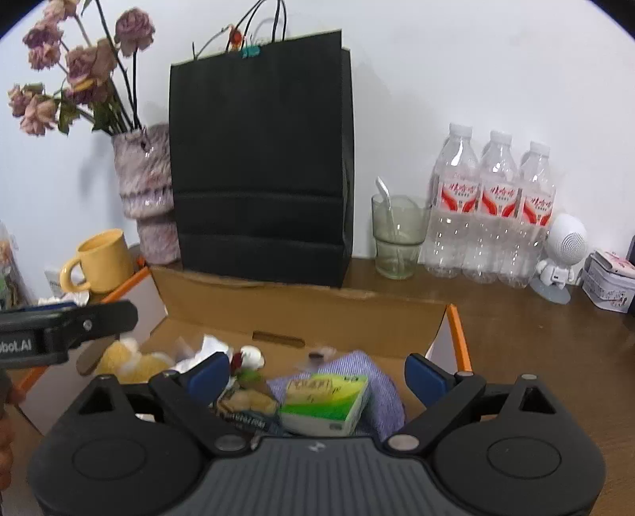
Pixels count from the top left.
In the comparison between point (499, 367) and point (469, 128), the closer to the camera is point (499, 367).
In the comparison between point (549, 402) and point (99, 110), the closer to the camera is point (549, 402).
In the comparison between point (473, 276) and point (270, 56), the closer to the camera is point (270, 56).
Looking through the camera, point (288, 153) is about 32.1 centimeters away.
